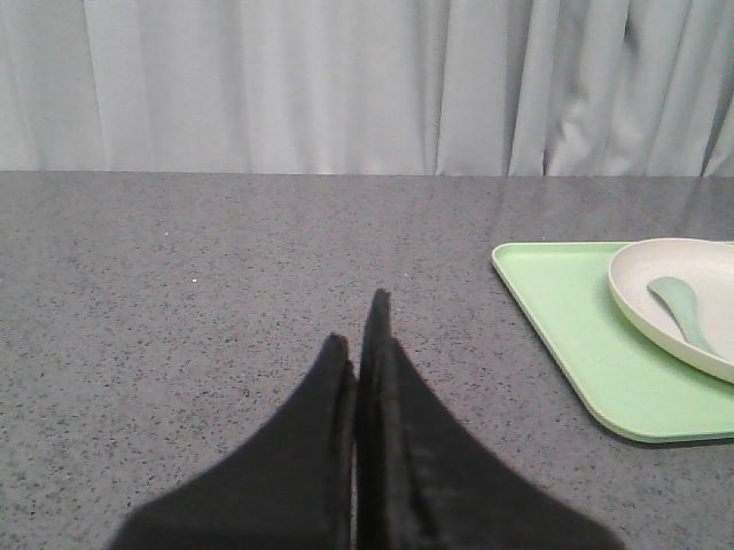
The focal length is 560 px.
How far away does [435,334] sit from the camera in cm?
46.6

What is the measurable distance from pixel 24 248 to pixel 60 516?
338 mm

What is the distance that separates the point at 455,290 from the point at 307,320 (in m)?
0.146

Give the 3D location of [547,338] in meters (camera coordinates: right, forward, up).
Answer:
(0.142, 0.446, -0.070)

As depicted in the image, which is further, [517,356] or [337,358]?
[517,356]

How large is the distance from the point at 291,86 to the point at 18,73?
0.323 meters

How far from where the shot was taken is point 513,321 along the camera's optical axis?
19.22 inches

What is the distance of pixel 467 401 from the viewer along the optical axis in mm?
396

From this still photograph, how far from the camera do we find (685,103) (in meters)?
0.814

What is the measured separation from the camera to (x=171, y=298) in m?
0.492

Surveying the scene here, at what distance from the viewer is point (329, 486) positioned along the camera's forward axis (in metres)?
0.065

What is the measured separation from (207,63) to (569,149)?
0.515 meters

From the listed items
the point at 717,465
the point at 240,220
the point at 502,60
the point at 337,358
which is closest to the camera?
the point at 337,358

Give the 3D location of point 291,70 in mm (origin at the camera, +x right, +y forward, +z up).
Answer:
(-97, 718, 228)

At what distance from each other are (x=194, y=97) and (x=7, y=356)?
0.408 meters

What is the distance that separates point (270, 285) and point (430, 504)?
46.8 centimetres

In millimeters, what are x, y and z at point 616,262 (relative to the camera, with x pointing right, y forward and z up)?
(235, 534, -13)

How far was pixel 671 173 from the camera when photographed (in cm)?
86.7

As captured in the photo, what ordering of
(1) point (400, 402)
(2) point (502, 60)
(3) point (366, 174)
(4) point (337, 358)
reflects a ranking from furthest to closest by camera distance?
(3) point (366, 174)
(2) point (502, 60)
(4) point (337, 358)
(1) point (400, 402)

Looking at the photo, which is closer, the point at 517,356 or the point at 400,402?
the point at 400,402

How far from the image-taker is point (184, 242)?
1.920ft

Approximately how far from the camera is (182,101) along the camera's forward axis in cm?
71.7

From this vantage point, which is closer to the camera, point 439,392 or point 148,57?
point 439,392
